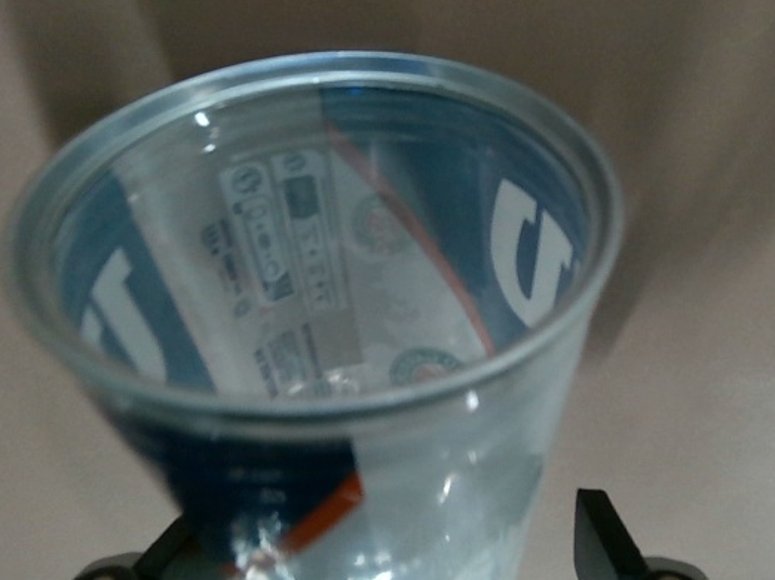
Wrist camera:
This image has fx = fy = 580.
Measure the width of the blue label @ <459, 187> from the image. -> 3.3 cm
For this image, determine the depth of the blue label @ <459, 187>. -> 13.2 cm
